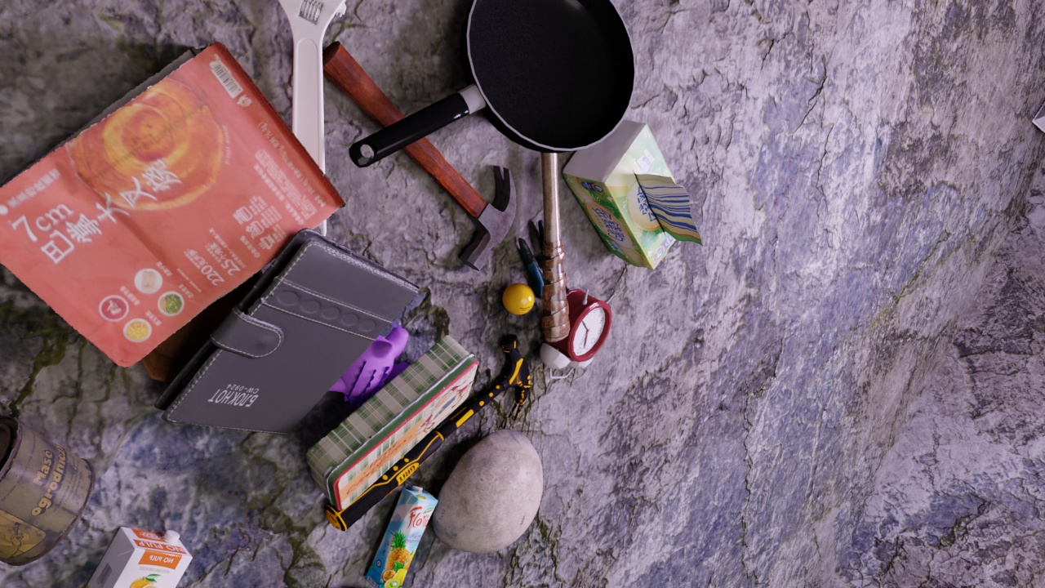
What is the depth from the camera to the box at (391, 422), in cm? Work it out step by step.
Edges: (319, 488), (469, 352)
Physical size across the view ≈ 22.3 cm
Size in pixels = √((469 - 319)² + (488 - 352)²) = 202 px
Focal length ≈ 750 px
Depth = focal length × physical size / size in pixels = 750 × 22.3 / 202 = 82.8 cm
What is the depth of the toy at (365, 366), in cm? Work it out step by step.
Edges: (407, 332), (344, 401)
Physical size across the view ≈ 9.9 cm
Size in pixels = √((407 - 344)² + (401 - 332)²) = 93 px
Depth = focal length × physical size / size in pixels = 750 × 9.9 / 93 = 79.8 cm
